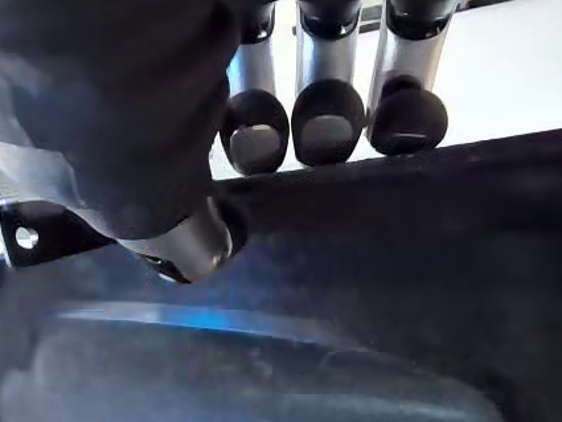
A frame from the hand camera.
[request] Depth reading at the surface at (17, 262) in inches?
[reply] I'd say 4.4 in.
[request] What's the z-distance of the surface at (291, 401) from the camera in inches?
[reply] That's 5.3 in.
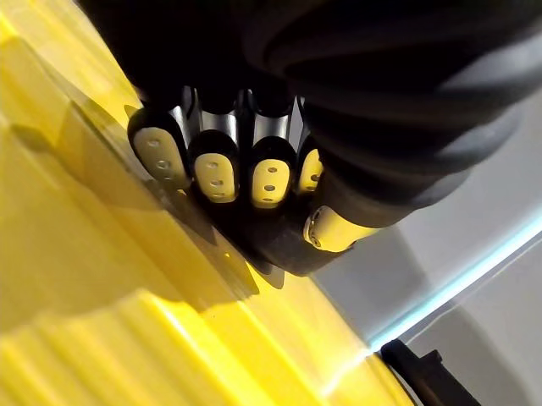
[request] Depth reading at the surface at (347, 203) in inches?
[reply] I'd say 3.4 in.
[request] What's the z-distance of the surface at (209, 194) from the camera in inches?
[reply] That's 4.6 in.
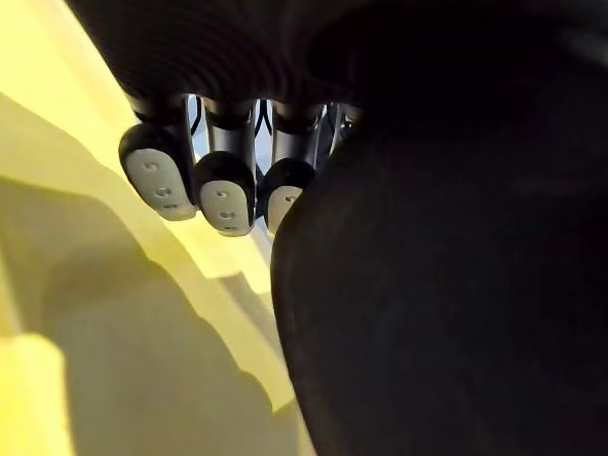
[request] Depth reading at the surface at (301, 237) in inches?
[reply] I'd say 3.2 in.
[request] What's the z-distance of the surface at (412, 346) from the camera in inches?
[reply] That's 2.3 in.
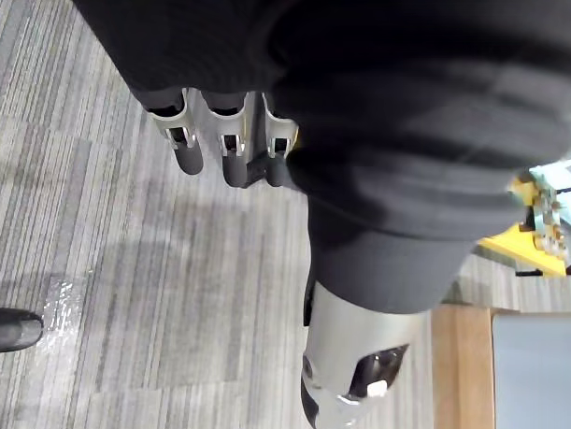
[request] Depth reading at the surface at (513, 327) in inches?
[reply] I'd say 37.7 in.
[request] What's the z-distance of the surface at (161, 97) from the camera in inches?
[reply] That's 4.3 in.
